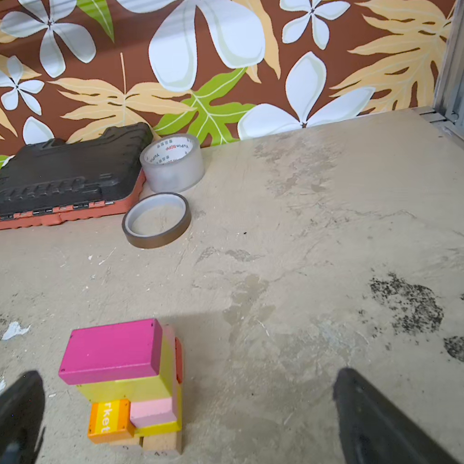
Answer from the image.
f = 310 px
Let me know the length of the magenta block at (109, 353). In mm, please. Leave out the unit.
62
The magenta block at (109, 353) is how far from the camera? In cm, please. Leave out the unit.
18.8
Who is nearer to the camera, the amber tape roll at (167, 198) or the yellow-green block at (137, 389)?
yellow-green block
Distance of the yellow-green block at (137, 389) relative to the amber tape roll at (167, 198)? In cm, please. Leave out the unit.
27.4
